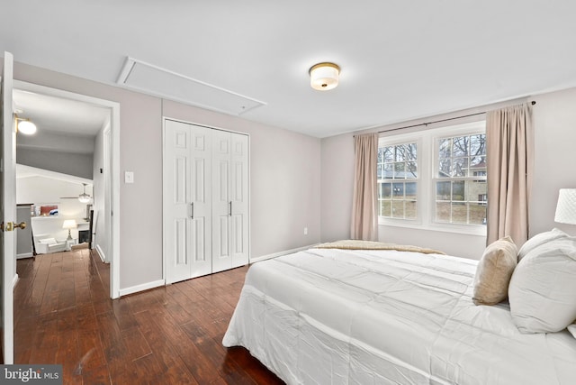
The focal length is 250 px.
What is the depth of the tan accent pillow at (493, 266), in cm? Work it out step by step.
Edges: (506, 236), (485, 305)
Physical span: about 37.5 cm
Apparent span = sqrt((506 - 485)^2 + (305 - 236)^2) = 72 px
Depth = focal length * physical span / apparent span = 250 * 37.5 / 72 = 130.2 cm
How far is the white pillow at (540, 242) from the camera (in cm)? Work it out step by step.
Edges: (518, 258), (569, 235)
Physical span: about 32.9 cm
Apparent span = sqrt((569 - 518)^2 + (258 - 235)^2) = 56 px
Depth = focal length * physical span / apparent span = 250 * 32.9 / 56 = 146.9 cm
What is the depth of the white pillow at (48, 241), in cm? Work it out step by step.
Edges: (39, 242), (56, 240)
Physical span: about 36.1 cm
Apparent span = sqrt((56 - 39)^2 + (242 - 240)^2) = 17 px
Depth = focal length * physical span / apparent span = 250 * 36.1 / 17 = 530.9 cm
